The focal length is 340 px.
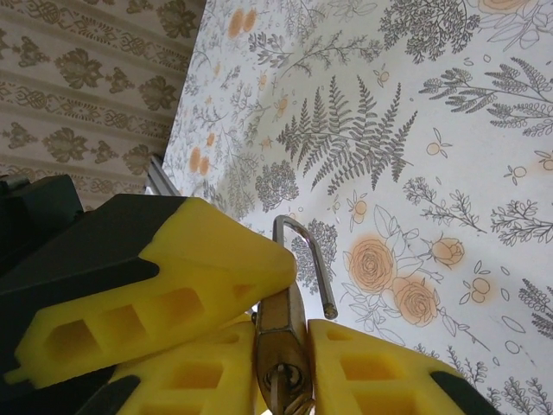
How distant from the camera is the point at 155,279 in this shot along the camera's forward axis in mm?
75

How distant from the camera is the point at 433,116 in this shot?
0.218 metres

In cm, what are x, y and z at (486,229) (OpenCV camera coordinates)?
(11.5, 1.2, 18.6)

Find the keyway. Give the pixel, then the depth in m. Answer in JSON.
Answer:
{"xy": [278, 378], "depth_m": 0.077}

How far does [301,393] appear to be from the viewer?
0.080 meters

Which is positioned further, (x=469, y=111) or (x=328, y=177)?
(x=328, y=177)

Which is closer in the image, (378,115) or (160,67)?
(378,115)

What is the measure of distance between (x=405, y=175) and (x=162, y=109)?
58.4cm

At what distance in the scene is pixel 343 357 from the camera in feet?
0.231

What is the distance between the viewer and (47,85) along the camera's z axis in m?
0.571

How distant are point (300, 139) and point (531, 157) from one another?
7.54 inches

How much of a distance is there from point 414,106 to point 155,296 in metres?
0.215

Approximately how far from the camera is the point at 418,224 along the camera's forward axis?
21.9 cm

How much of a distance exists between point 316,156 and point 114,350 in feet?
0.821

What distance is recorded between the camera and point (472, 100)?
0.200m

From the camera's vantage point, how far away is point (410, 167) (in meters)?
0.227

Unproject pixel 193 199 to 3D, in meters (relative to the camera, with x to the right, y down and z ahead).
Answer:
(-0.025, -0.002, 0.101)

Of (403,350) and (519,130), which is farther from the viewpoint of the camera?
(519,130)

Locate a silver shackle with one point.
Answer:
(304, 246)
